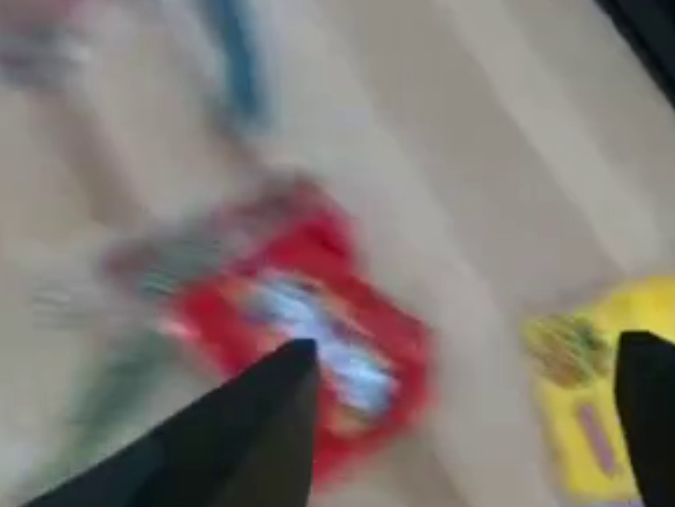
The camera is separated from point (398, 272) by 277 mm.
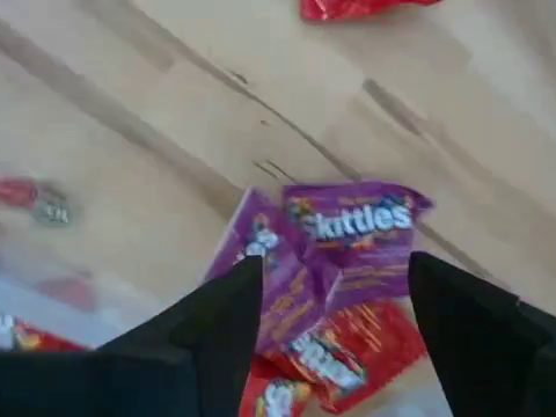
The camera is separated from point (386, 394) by 217 mm.
